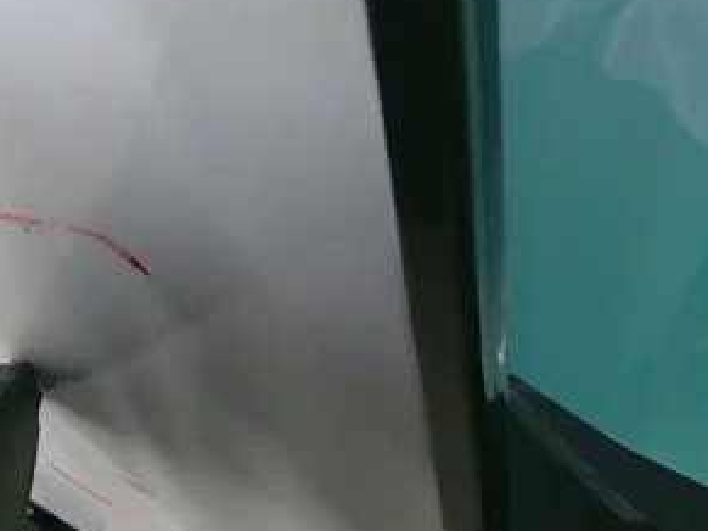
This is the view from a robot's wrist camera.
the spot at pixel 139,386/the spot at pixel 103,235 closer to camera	spot at pixel 103,235
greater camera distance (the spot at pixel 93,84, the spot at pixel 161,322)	spot at pixel 161,322
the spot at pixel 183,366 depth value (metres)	0.121
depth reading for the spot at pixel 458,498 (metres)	0.112
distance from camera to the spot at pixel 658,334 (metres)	0.207
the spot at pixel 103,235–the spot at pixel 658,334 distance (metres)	0.138
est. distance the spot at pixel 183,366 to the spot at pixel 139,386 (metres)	0.015
